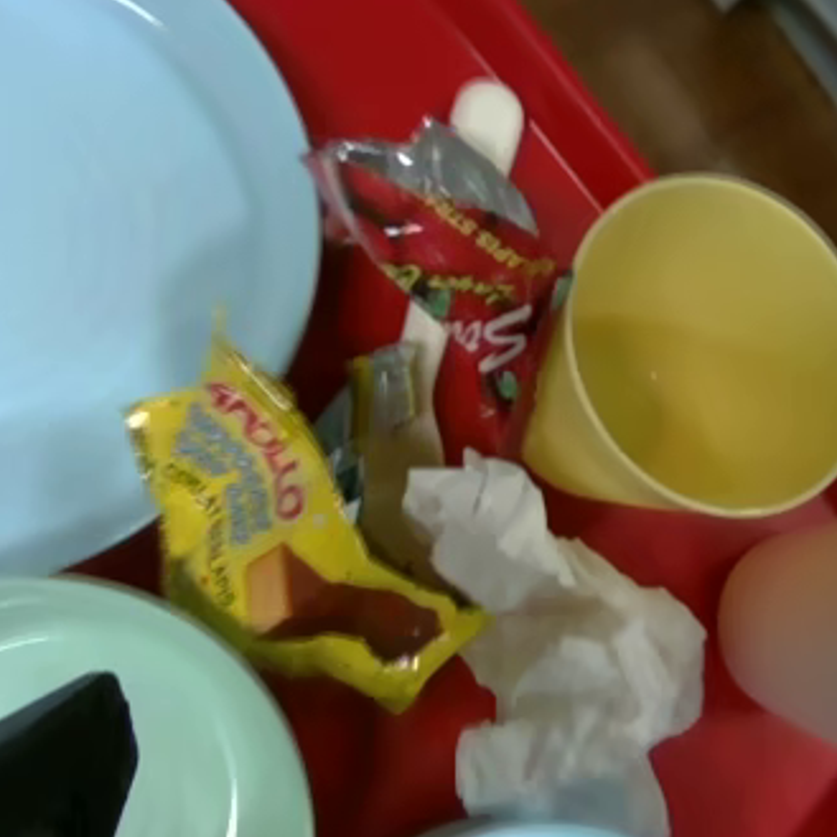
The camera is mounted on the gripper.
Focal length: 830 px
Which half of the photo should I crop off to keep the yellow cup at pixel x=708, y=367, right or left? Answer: left
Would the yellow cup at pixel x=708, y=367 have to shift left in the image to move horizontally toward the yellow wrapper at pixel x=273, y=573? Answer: yes
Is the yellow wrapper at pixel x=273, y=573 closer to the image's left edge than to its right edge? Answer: yes
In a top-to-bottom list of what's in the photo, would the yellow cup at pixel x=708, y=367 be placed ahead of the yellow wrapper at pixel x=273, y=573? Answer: yes
